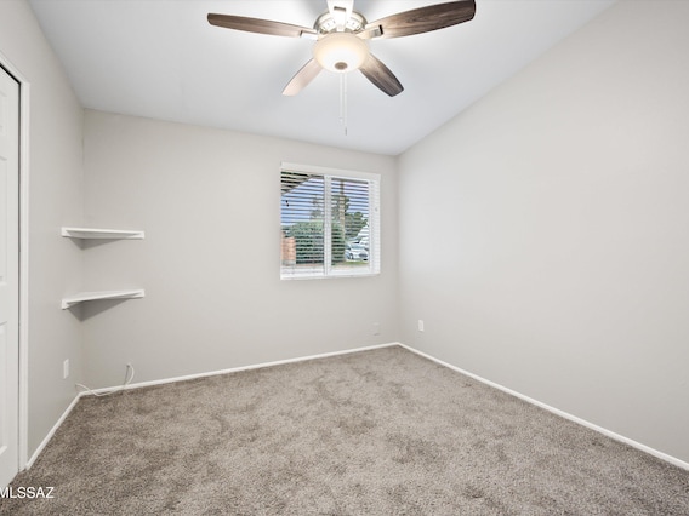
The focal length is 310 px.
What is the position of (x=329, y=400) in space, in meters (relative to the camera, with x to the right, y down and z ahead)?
(-0.13, 1.19, 2.58)

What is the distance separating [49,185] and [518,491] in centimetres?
329

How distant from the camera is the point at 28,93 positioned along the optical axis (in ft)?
5.63

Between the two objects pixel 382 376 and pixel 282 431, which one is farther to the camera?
pixel 382 376

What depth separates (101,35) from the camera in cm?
193

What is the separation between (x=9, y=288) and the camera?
1.57 metres

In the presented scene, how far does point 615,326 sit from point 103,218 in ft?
13.2

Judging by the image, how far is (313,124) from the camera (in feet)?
10.3

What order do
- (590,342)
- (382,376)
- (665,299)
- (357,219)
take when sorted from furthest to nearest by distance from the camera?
(357,219) → (382,376) → (590,342) → (665,299)

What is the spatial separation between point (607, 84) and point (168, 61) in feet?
9.79

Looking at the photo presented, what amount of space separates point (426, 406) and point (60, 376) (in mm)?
2720

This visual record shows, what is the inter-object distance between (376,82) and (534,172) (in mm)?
1446

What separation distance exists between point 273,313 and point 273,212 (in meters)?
1.10

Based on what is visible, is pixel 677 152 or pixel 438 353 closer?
pixel 677 152

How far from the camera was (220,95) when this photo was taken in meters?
2.57

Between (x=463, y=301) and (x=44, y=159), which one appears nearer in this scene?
(x=44, y=159)

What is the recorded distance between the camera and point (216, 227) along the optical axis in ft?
10.2

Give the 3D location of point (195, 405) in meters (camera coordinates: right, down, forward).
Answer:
(-1.21, 1.19, 2.48)

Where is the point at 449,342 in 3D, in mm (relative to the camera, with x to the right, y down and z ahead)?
(1110, 898, 3326)

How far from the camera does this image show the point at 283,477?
65.5 inches

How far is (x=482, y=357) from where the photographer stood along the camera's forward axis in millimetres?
2958

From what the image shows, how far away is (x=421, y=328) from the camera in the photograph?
12.2 ft

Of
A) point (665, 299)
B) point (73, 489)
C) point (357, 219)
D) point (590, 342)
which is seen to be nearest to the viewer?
point (73, 489)
